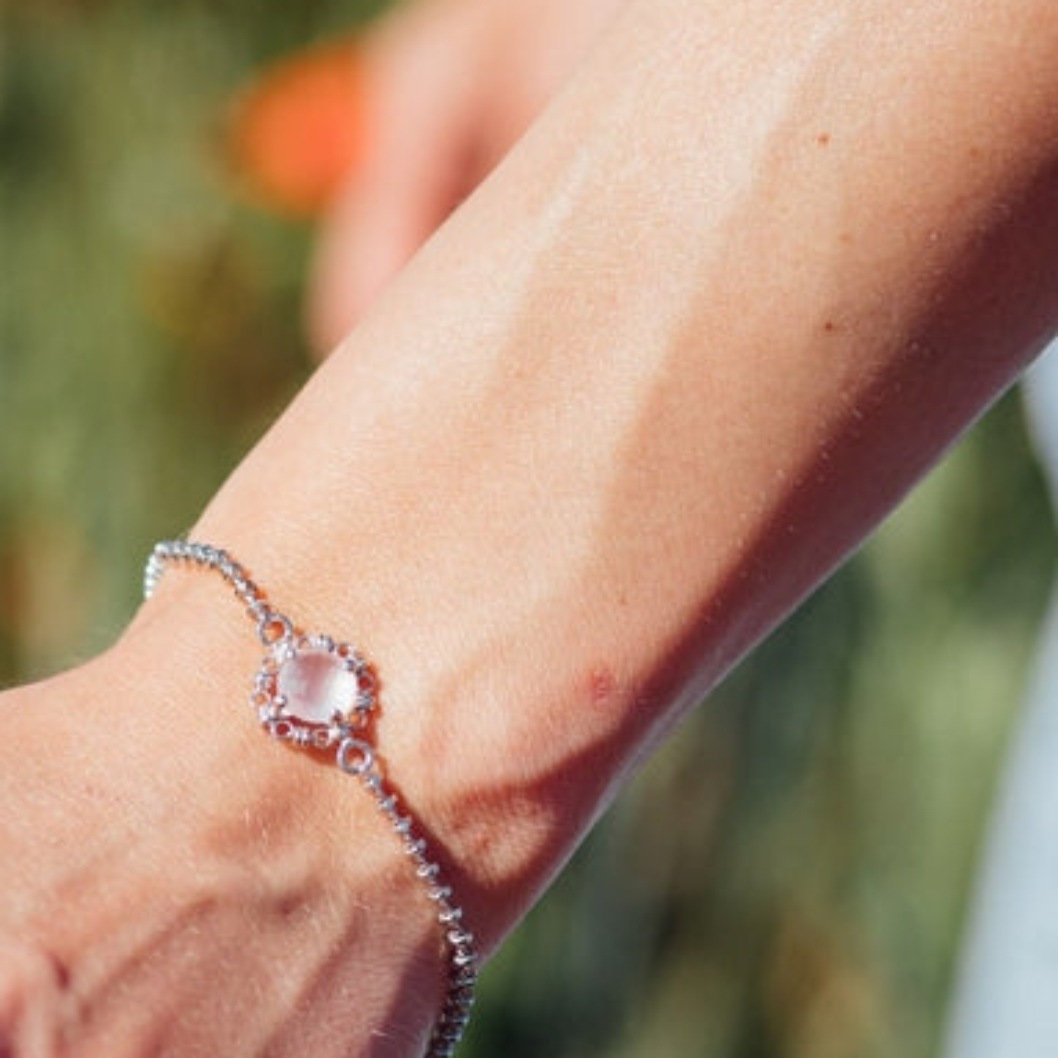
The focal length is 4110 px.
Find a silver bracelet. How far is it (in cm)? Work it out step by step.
Position in the image: (338, 725)
Endpoints: (222, 548), (470, 1006)
Apparent span = √((470 - 222)² + (1006 - 548)²) = 521 px
Real span ≈ 5.9 cm
Distance from the camera = focal length · real span / apparent span = 4110 · 5.9 / 521 = 46.5 cm
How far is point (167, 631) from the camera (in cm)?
47.4
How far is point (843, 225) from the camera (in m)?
0.453
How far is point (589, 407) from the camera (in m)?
0.462
